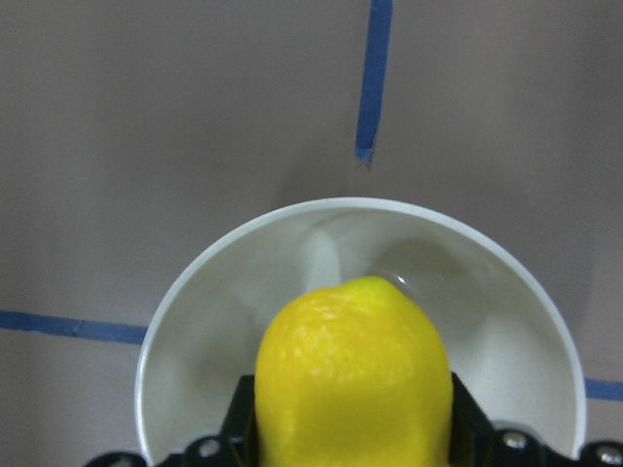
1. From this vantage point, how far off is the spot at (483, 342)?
About 21.1 cm
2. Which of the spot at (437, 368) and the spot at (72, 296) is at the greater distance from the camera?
The spot at (72, 296)
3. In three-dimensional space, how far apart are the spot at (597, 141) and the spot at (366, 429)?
About 16.3 cm
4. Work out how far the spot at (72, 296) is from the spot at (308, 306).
About 14.9 cm
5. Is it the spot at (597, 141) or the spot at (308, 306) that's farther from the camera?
The spot at (597, 141)
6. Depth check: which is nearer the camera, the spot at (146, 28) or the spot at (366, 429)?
The spot at (366, 429)
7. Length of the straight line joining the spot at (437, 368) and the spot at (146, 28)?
About 19.3 cm
